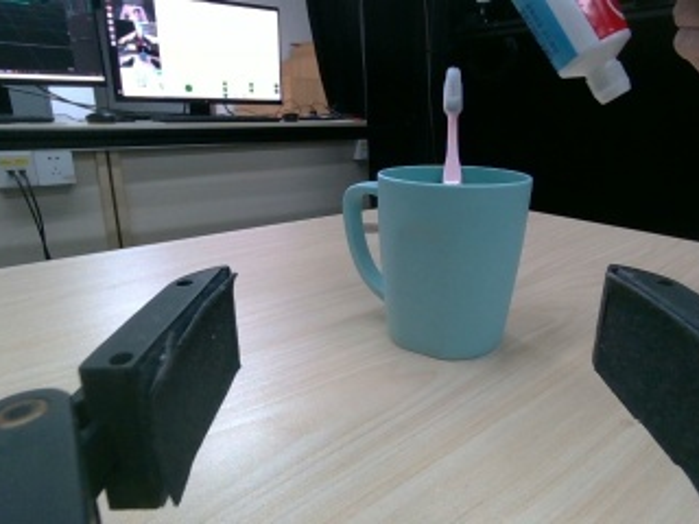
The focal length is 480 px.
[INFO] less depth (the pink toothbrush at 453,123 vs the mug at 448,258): The mug
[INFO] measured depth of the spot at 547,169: 141 cm
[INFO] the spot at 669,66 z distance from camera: 110 cm
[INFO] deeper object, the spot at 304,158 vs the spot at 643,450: The spot at 304,158
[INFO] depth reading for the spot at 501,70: 149 cm
